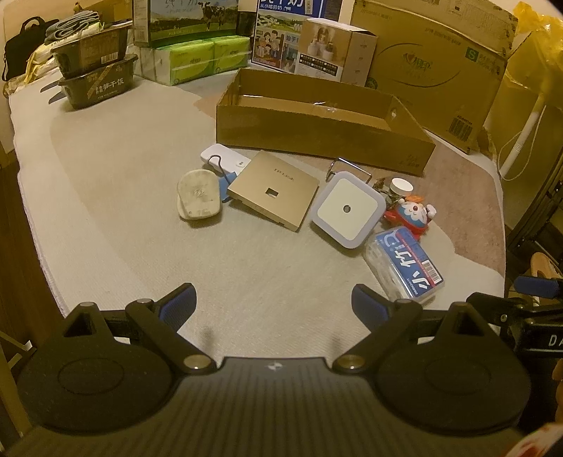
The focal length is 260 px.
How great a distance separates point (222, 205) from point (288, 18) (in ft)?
1.953

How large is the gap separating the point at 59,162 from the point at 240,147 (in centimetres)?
30.3

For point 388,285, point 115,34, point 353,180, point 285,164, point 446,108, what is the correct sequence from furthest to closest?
point 446,108 → point 115,34 → point 285,164 → point 353,180 → point 388,285

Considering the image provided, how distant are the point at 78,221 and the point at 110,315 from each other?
237mm

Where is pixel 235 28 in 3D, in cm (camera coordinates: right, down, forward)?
(-11.5, -56.5, 60.1)

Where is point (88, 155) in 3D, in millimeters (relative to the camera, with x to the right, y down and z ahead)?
(-292, -106, 326)

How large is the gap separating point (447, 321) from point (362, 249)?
20.7cm

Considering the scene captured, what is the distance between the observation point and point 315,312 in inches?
8.64

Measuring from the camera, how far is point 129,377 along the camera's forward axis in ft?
0.158

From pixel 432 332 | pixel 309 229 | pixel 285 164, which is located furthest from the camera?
pixel 285 164

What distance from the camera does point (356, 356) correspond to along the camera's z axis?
0.201 ft

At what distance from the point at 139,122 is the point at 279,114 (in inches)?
10.37

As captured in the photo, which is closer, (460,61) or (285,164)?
(285,164)

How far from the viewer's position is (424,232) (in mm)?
305

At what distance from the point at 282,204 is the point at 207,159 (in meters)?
0.115

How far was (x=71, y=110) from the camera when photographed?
43.2cm

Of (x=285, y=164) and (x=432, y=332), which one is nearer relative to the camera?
(x=432, y=332)

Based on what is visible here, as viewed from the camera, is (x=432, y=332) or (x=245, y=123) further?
(x=245, y=123)

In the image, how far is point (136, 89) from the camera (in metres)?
0.510

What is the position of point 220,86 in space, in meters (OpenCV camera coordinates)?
(-0.126, -0.314, 0.536)

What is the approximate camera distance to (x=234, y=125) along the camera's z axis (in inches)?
13.37

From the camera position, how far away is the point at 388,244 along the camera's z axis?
242 mm

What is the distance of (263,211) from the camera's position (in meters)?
0.275
